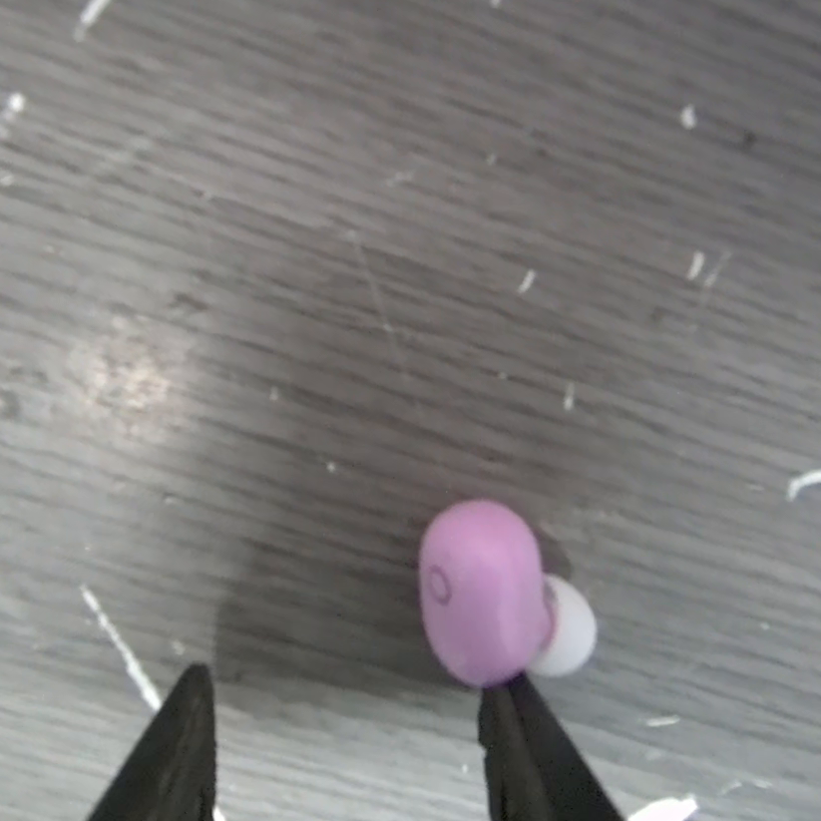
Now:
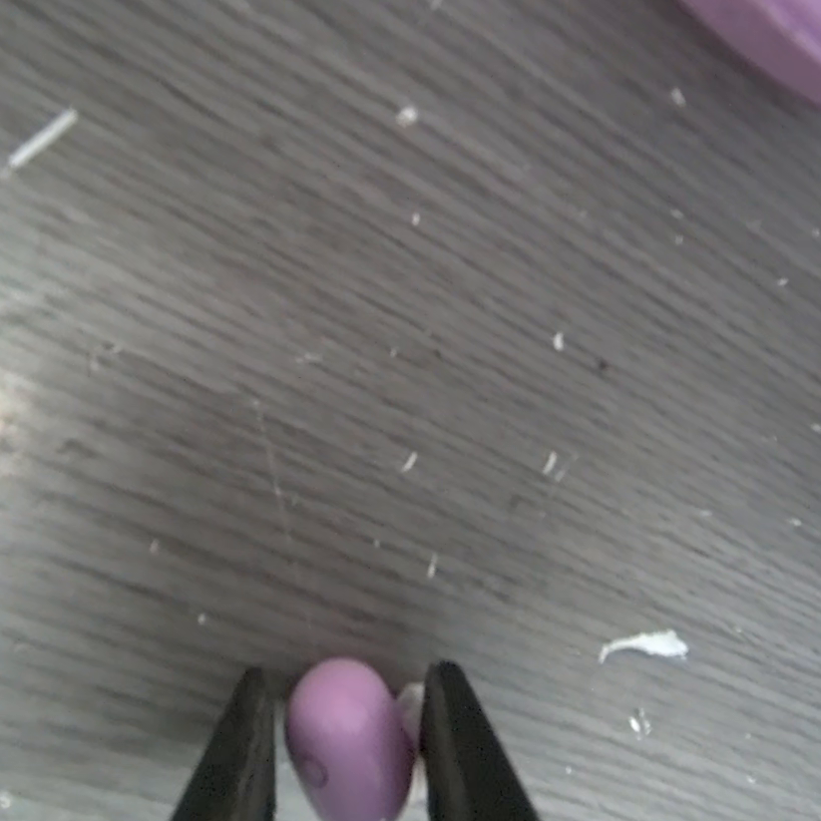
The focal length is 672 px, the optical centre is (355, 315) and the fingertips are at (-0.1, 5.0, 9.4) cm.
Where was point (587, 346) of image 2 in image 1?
[726, 118]
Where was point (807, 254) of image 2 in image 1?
out of view
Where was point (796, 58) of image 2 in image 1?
out of view
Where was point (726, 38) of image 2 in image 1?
out of view
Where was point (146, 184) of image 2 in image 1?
[208, 17]
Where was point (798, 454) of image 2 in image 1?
out of view
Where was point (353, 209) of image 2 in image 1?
[424, 2]
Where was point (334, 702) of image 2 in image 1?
[476, 541]
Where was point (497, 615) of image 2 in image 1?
[653, 449]
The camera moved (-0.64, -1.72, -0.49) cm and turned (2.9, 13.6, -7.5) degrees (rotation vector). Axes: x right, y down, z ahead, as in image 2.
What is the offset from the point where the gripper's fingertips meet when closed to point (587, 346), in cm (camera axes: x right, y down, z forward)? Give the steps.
In image 1: (726, 118)
Lens distortion: small, but non-square pixels can throw off triangulation
Estimated depth ≈ 9.5 cm
Right of the camera = (x − centre x) × depth ÷ focal length = (587 − 355) × 9.5 ÷ 672 = 3.3 cm
Down from the camera = (y − centre y) × depth ÷ focal length = (346 − 315) × 9.5 ÷ 672 = 0.4 cm
Offset = (right, down, depth) − fingertips = (3.3, 0.4, 9.5) − (-0.1, 5.0, 9.4) = (3.4, -4.6, 0.1) cm
Would closing now pinch that exact spot? no
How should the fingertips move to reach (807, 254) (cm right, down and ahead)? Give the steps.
In image 1: out of view, so can't triangulate
Estimated depth ≈ 9.8 cm
Right of the camera = (x − centre x) × depth ÷ focal length = (807 − 355) × 9.8 ÷ 672 = 6.6 cm
Down from the camera = (y − centre y) × depth ÷ focal length = (254 − 315) × 9.8 ÷ 672 = -0.9 cm
Offset = (right, down, depth) − fingertips = (6.6, -0.9, 9.8) − (-0.1, 5.0, 9.4) = (6.7, -5.9, 0.4) cm
Would closing now pinch that exact spot? no
